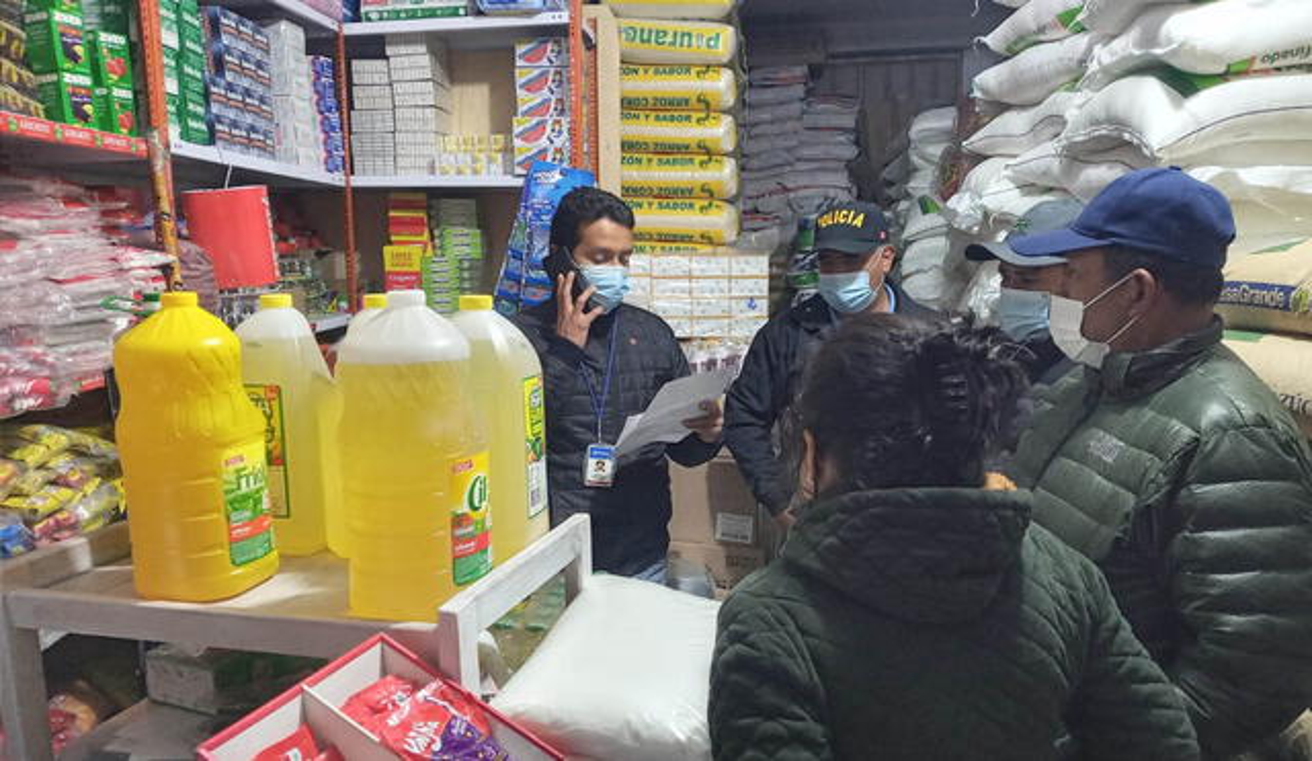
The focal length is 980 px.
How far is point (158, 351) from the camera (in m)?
1.057
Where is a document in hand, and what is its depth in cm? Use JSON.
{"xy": [673, 411], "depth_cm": 178.1}
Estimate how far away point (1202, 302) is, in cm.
140.1
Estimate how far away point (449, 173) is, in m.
2.768
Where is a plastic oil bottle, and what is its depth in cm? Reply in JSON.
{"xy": [411, 464], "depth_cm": 104.9}
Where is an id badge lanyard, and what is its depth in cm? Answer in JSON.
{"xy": [599, 407], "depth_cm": 200.4}
